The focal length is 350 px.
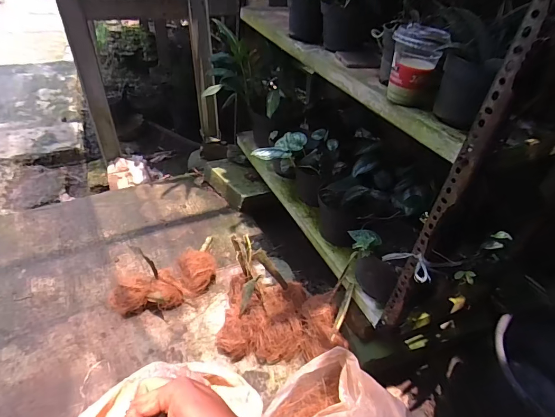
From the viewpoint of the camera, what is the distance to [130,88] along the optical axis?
6.028 ft

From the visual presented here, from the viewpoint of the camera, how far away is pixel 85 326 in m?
0.893

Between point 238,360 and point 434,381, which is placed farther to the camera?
point 434,381

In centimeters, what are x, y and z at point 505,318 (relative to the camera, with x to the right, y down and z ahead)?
(49.2, 23.8, 74.4)

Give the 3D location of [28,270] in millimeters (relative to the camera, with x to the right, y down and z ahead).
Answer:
(-708, 176, 1019)

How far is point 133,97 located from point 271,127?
90.2 centimetres

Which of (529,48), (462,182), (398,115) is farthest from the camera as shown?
(398,115)

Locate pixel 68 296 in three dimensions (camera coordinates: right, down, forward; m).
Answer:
(-0.562, 0.236, 0.961)

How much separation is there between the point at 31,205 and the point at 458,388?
1473mm

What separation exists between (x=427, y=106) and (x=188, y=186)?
100.0cm

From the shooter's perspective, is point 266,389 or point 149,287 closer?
point 266,389

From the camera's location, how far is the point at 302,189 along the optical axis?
45.87 inches

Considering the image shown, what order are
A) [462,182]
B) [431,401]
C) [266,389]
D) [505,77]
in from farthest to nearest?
[431,401], [266,389], [462,182], [505,77]

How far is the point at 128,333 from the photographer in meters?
0.889

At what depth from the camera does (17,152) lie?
1507 mm

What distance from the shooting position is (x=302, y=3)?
2.756ft

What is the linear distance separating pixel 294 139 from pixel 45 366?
826mm

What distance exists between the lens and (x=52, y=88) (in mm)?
2047

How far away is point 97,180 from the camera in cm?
139.8

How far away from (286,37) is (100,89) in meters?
0.758

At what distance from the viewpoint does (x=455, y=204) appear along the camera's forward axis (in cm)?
53.0

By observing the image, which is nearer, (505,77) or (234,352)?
(505,77)

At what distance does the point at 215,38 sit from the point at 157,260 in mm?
850
